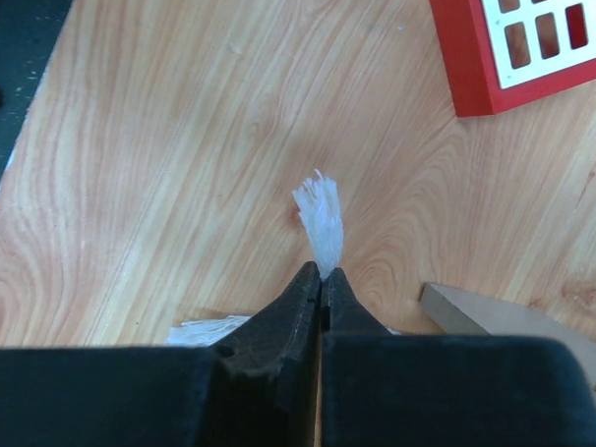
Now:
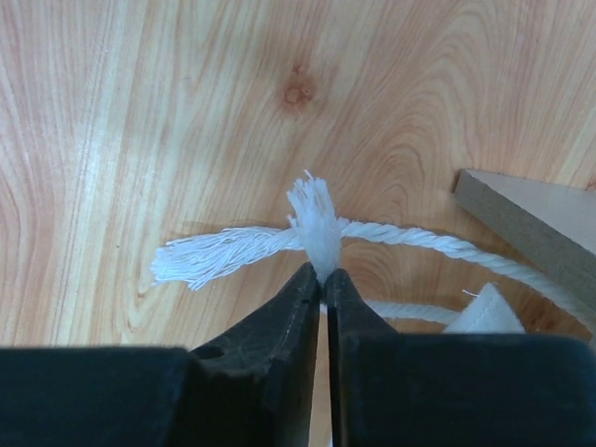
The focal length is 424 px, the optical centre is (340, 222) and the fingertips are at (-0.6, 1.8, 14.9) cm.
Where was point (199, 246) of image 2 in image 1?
[207, 329]
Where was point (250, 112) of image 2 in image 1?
[263, 225]
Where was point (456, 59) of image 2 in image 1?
[424, 198]
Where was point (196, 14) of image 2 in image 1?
[234, 151]
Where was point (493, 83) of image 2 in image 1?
[451, 218]
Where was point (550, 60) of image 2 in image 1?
[495, 204]
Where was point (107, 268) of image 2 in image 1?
[124, 341]
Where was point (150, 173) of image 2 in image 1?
[177, 264]
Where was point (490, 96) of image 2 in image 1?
[449, 228]
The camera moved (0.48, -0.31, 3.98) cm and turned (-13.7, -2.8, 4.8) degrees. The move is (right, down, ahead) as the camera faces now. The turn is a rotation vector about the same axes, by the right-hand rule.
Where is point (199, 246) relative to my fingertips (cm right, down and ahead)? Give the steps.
Match in image 1: (207, 329)
Lens distortion: small
Without the rotation = (207, 329) rotated by (13.7, 2.8, -4.8) degrees = (238, 234)
Disparity in x = 238 - 199 = 39 px
Pixels from centre = 238 - 340 = -102 px
Depth = (focal length * move right - pixels from centre * move ahead) / disparity = (424 * 0.48 - (-102) * 3.98) / 39 = (203.52 - (-405.96)) / 39 = 609.48 / 39 = 15.6 cm
Right of the camera = (x - centre x) * depth / focal length = (199 - 340) * 15.6 / 424 = -5.2 cm
Down from the camera = (y - centre y) * depth / focal length = (246 - 222) * 15.6 / 424 = 0.9 cm
From the fingertips = (right, down, depth) - fingertips = (-5.2, 0.9, 15.6) - (-0.6, 1.8, 14.9) = (-4.6, -0.9, 0.7) cm
Would the fingertips close on that exact spot? maybe
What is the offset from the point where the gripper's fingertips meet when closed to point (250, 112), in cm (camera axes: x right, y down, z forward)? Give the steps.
Match in image 1: (263, 225)
Lens distortion: small
Without the rotation = (263, 225) rotated by (13.7, 2.8, -4.8) degrees = (279, 128)
Disparity in x = 279 - 250 = 29 px
Pixels from centre = 279 - 340 = -61 px
Depth = (focal length * move right - pixels from centre * move ahead) / disparity = (424 * 0.48 - (-61) * 3.98) / 29 = (203.52 - (-242.78)) / 29 = 446.3 / 29 = 15.4 cm
Right of the camera = (x - centre x) * depth / focal length = (250 - 340) * 15.4 / 424 = -3.3 cm
Down from the camera = (y - centre y) * depth / focal length = (112 - 222) * 15.4 / 424 = -4.0 cm
From the fingertips = (right, down, depth) - fingertips = (-3.3, -4.0, 15.4) - (-0.6, 1.8, 14.9) = (-2.7, -5.8, 0.5) cm
Would the fingertips close on that exact spot? no
